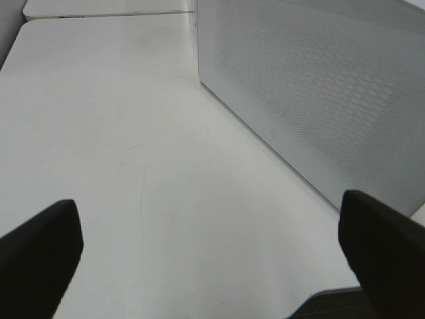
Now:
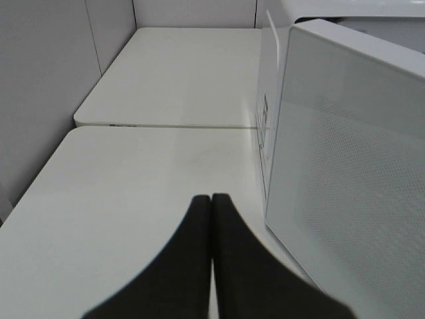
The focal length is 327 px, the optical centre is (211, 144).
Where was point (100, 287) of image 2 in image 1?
[79, 131]
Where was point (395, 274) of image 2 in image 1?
[270, 83]
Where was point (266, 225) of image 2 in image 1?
[200, 81]
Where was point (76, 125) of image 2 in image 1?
[27, 20]
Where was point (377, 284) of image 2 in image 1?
[263, 94]
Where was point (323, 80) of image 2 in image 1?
out of view
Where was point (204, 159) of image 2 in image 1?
[149, 40]
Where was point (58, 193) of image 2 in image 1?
[27, 74]
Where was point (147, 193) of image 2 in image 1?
[103, 68]
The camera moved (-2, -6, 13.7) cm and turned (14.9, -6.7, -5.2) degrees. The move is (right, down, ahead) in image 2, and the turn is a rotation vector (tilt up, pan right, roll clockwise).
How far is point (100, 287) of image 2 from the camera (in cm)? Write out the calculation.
Match in image 1: (79, 131)
Lens distortion: small
With the camera's turn undone = (79, 131) rotated by (-14.9, 6.7, 5.2) degrees = (118, 206)
Parallax in y = 206 - 287 = -81 px
Pixels from centre = 206 - 144 = 62 px
Depth = (focal length · move down - pixels from centre · move ahead) / parallax = (327 · (-6) - 62 · 13.7) / (-81) = (-1962 - 849.4) / (-81) = -2811.4 / (-81) = 34.7 cm
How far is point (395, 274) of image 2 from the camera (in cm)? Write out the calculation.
Match in image 1: (270, 83)
Lens distortion: small
With the camera's turn undone = (270, 83) rotated by (-14.9, 6.7, 5.2) degrees = (311, 176)
Parallax in y = 176 - 274 = -98 px
Pixels from centre = 176 - 144 = 32 px
Depth = (focal length · move down - pixels from centre · move ahead) / parallax = (327 · (-6) - 32 · 13.7) / (-98) = (-1962 - 438.4) / (-98) = -2400.4 / (-98) = 24.5 cm
